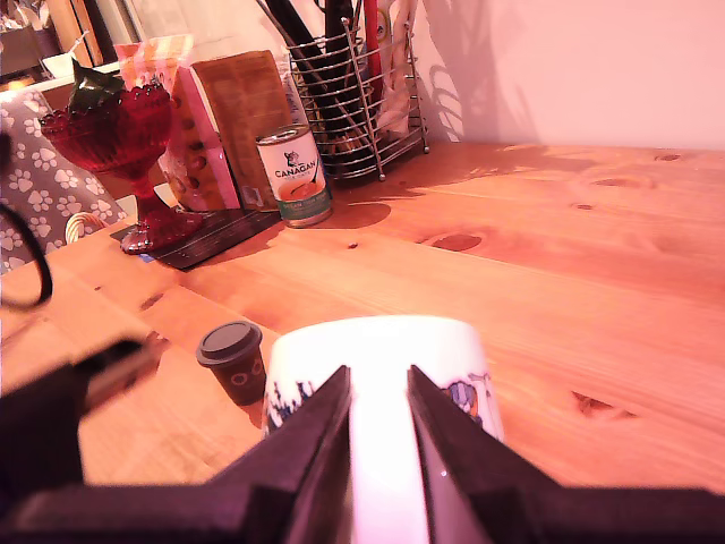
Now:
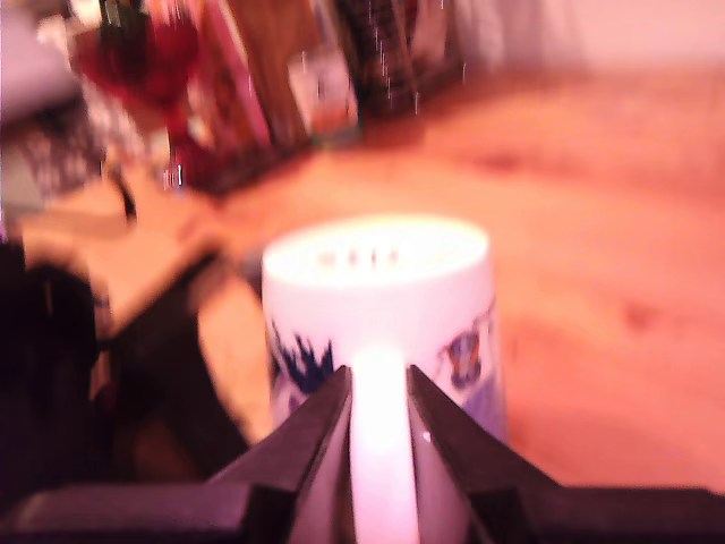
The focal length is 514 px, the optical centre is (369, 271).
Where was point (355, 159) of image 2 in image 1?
[322, 231]
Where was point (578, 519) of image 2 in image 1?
on the gripper
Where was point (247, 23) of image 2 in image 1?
[220, 100]
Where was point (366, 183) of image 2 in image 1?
[332, 256]
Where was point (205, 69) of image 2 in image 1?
[177, 138]
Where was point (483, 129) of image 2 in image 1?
[443, 207]
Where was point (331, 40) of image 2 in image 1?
[300, 115]
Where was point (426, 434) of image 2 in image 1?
moved
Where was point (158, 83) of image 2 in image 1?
[129, 154]
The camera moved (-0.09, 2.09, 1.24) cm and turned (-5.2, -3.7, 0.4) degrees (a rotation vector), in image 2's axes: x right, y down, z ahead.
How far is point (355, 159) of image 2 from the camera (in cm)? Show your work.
In image 1: (322, 231)
Lens distortion: small
Corrected for the turn = (322, 231) rotated by (5.2, 3.7, -0.4) degrees = (355, 184)
Parallax in y = 184 − 159 = 25 px
Pixels from centre = 184 − 271 = -87 px
Depth = (focal length × move down − pixels from centre × move ahead) / parallax = (514 × 2.09 − (-87) × 1.24) / 25 = (1074.26 − (-107.88)) / 25 = 1182.14 / 25 = 47.3 cm
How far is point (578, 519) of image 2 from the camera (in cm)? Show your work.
In image 1: it moves with the camera, so can't triangulate
Depth by eye ≈ 5.3 cm
